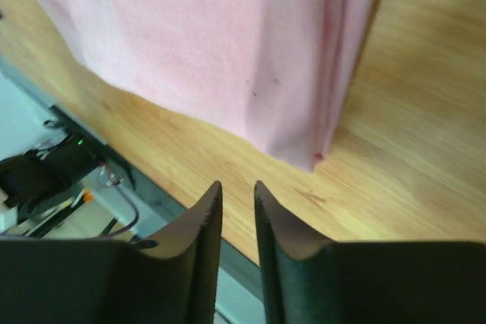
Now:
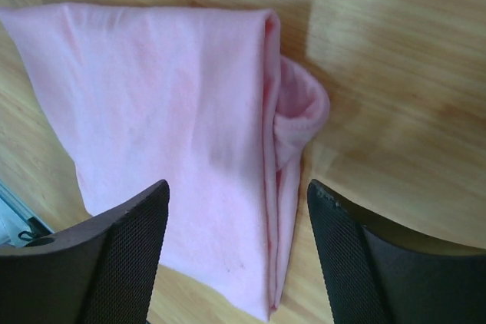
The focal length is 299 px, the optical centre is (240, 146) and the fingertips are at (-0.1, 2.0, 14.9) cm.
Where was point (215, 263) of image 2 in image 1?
[233, 84]
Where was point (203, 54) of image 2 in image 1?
out of view
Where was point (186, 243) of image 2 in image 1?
[189, 55]
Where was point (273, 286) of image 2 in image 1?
[323, 119]
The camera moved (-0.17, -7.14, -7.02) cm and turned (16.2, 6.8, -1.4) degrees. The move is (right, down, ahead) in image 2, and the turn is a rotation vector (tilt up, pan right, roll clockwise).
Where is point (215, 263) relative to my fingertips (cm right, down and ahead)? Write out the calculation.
Match in image 1: (233, 84)
Lens distortion: small
With the camera's turn undone = (233, 84) rotated by (-16.2, -6.8, 1.4) degrees = (198, 169)
Shift in y = 169 - 263 = -94 px
Pixels from centre = 169 - 146 = 23 px
Depth = (focal length * move down - pixels from centre * move ahead) / shift = (299 * (-7.14) - 23 * (-7.02)) / (-94) = (-2134.86 - (-161.46)) / (-94) = -1973.4 / (-94) = 21.0 cm
Right of the camera = (x - centre x) * depth / focal length = (215 - 240) * 21.0 / 299 = -1.8 cm
Down from the camera = (y - centre y) * depth / focal length = (263 - 146) * 21.0 / 299 = 8.2 cm
Offset = (right, down, depth) - fingertips = (-1.8, 8.2, 21.0) - (-0.1, 2.0, 14.9) = (-1.7, 6.2, 6.1) cm
If I closed now, would that point be between the fingertips? no
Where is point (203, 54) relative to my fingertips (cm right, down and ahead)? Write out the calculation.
Match in image 1: out of view, so can't triangulate
Depth ≈ 14.3 cm
Right of the camera = (x - centre x) * depth / focal length = (203 - 240) * 14.3 / 299 = -1.8 cm
Down from the camera = (y - centre y) * depth / focal length = (54 - 146) * 14.3 / 299 = -4.4 cm
Offset = (right, down, depth) - fingertips = (-1.8, -4.4, 14.3) - (-0.1, 2.0, 14.9) = (-1.7, -6.4, -0.6) cm
If I closed now, would that point be between the fingertips? no
